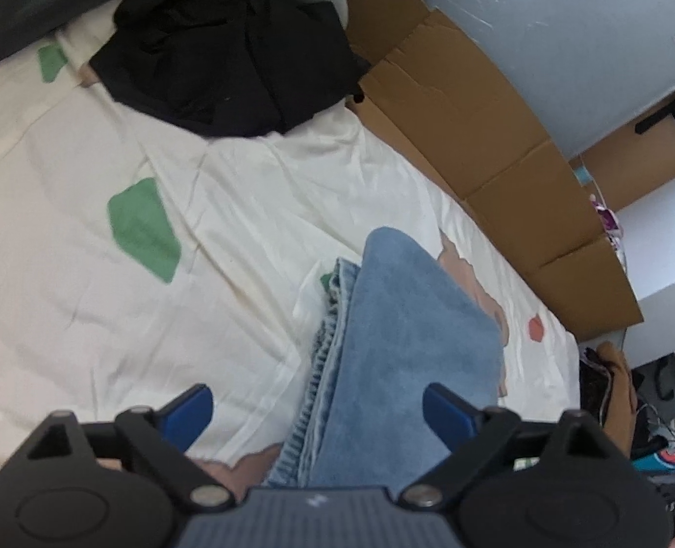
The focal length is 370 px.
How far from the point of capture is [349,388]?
218 mm

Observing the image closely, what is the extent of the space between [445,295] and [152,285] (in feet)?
0.816

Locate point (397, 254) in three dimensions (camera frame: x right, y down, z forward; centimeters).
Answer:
(5.0, -1.6, 30.0)

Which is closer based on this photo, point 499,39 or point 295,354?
point 295,354

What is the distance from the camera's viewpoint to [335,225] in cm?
37.1

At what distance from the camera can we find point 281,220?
329mm

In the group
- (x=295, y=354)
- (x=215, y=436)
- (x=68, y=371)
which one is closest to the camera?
(x=68, y=371)

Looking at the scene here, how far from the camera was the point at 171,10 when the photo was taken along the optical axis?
28.0 cm

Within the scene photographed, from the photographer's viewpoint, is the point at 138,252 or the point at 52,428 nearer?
the point at 52,428

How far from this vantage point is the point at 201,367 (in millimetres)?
228

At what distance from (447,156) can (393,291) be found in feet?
1.540

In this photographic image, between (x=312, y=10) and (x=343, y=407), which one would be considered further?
(x=312, y=10)

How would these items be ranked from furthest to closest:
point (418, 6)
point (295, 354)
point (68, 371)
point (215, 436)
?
1. point (418, 6)
2. point (295, 354)
3. point (215, 436)
4. point (68, 371)

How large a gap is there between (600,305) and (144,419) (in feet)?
2.770

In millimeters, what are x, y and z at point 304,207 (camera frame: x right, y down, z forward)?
(-31, -65, 354)

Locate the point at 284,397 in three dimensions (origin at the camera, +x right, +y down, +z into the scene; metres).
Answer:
(-0.040, 0.092, 0.261)

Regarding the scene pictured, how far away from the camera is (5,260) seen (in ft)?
0.537

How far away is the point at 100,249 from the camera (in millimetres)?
209

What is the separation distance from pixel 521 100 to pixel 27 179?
68.8 cm

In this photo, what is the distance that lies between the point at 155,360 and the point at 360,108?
0.560 metres

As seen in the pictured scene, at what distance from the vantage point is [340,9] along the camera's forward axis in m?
0.375

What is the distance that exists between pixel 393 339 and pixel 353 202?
0.194 meters

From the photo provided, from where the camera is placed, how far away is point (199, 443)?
0.209 metres
